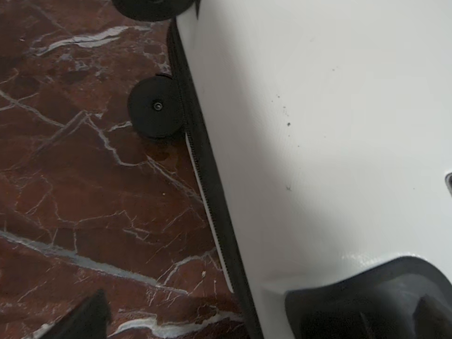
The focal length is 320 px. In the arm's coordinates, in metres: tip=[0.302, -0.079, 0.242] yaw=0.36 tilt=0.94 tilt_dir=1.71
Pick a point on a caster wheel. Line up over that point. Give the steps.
Caster wheel: pixel (153, 101)
Spot straight below the gripper: (187, 302)
Offset right in the picture ≈ -0.052 m
Offset up in the picture ≈ 0.167 m
Picture right, in the arm's axes = (cos(yaw), sin(yaw)) = (cos(0.36), sin(0.36)) = (0.936, 0.352)
Picture up, in the arm's axes = (-sin(yaw), cos(yaw)) = (-0.352, 0.936)
Move = offset right * picture right + offset up * picture up = -0.052 * (0.936, 0.352) + 0.167 * (-0.352, 0.936) = (-0.107, 0.138) m
Goal = tip + move = (0.302, -0.079) + (-0.107, 0.138) = (0.195, 0.059) m
Length of the move = sqrt((-0.107)^2 + 0.138^2) = 0.175 m
Lined up to begin with (within 0.02 m)? 0.175 >= 0.02, so no
